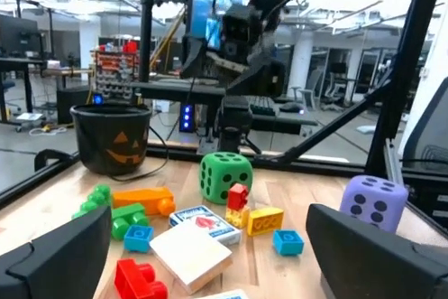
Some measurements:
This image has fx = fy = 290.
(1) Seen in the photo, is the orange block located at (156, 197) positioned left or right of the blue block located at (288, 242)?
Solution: left
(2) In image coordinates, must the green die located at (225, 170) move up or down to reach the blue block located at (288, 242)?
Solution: down
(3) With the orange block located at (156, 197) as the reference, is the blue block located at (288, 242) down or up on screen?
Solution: down
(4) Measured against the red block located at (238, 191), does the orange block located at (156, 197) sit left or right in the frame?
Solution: left
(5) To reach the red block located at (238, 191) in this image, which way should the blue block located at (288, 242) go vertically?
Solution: up
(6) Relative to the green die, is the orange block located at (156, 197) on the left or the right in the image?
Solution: left
